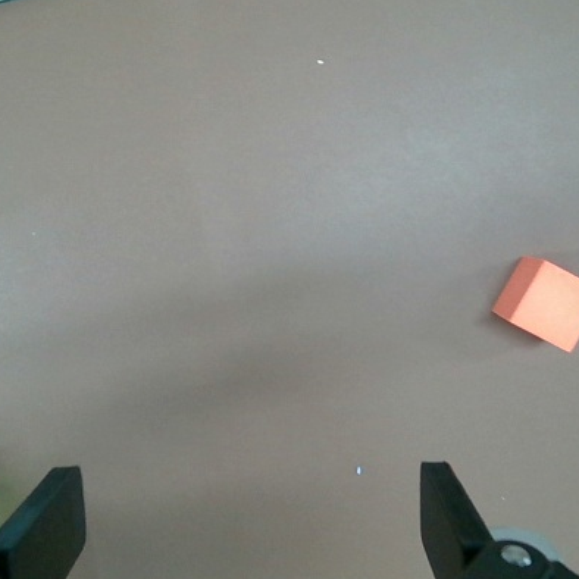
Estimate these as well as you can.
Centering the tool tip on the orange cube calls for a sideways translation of 9 inches right.
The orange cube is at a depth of 19 inches.
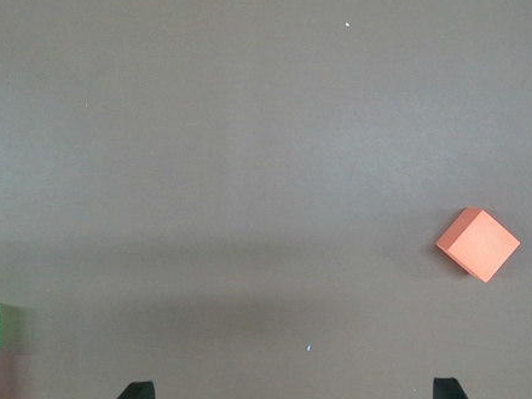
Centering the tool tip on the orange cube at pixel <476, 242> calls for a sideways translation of 7 inches right.
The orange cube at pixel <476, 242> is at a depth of 21 inches.
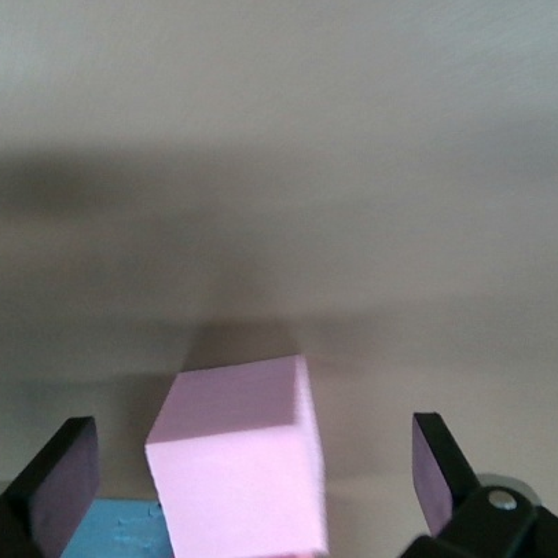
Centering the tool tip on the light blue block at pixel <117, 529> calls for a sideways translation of 3 inches left.
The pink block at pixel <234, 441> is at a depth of 8 inches.
